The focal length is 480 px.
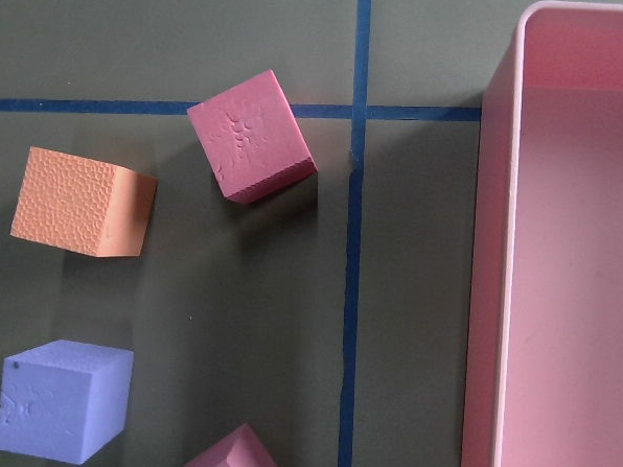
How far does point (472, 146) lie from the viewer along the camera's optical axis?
0.346 m

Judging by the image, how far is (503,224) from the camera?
0.835 ft

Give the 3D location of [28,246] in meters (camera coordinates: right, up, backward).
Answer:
(-0.218, -0.010, -0.377)

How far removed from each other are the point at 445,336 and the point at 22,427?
0.289m

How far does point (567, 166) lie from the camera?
0.338 metres

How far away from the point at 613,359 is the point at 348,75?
27.5 cm

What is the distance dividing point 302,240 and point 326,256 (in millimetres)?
21

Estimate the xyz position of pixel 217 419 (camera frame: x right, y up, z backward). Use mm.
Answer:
(-69, -138, -360)

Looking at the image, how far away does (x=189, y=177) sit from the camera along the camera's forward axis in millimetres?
365

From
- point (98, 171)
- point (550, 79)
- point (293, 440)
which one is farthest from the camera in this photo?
point (293, 440)

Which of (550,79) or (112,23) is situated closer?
(550,79)

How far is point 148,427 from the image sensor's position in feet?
1.197

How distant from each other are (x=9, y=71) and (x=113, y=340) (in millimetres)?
225

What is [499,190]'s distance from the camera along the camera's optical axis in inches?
10.74

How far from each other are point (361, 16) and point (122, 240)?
0.235 m

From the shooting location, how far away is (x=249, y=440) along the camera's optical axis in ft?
1.130

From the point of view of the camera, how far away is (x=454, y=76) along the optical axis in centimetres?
34.8

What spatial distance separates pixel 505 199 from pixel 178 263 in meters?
0.235

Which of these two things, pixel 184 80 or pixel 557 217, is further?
pixel 184 80

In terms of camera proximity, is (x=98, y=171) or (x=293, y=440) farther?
(x=293, y=440)

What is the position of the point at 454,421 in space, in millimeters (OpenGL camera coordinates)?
(102, -135, -344)

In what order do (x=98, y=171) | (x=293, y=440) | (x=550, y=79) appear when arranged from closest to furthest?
(x=98, y=171)
(x=550, y=79)
(x=293, y=440)

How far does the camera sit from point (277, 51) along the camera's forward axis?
361mm
